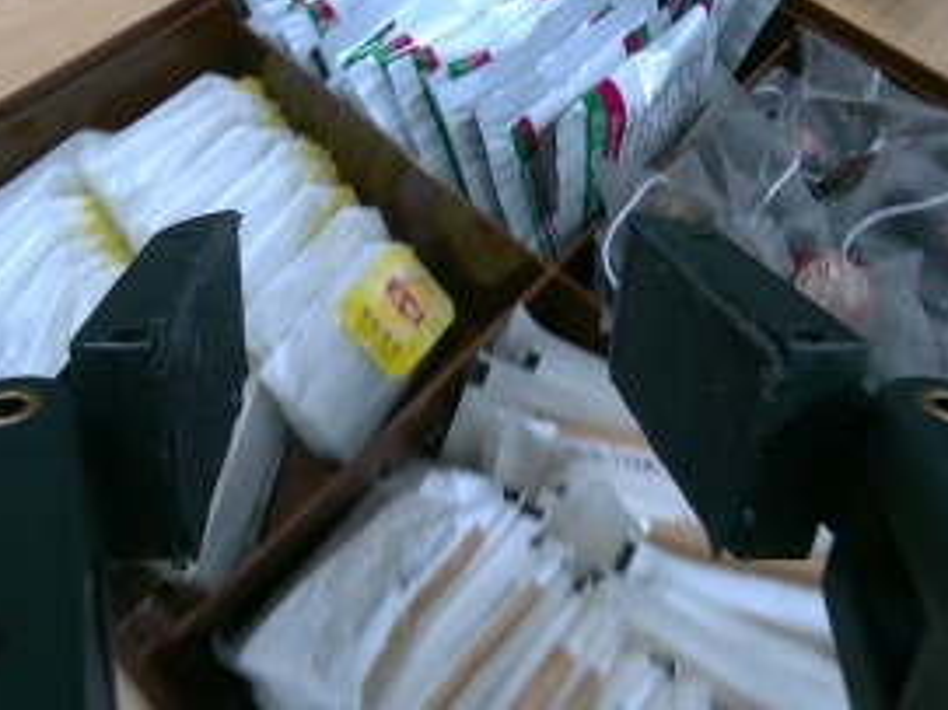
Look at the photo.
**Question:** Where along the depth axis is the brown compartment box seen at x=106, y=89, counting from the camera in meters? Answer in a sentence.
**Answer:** The camera is separated from the brown compartment box seen at x=106, y=89 by 0.212 meters.

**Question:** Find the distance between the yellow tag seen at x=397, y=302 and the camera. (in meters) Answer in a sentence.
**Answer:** By my estimate, the yellow tag seen at x=397, y=302 is 0.212 meters from the camera.

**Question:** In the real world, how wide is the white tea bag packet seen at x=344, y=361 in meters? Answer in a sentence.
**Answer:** The span of the white tea bag packet seen at x=344, y=361 from edge to edge is 0.033 meters.

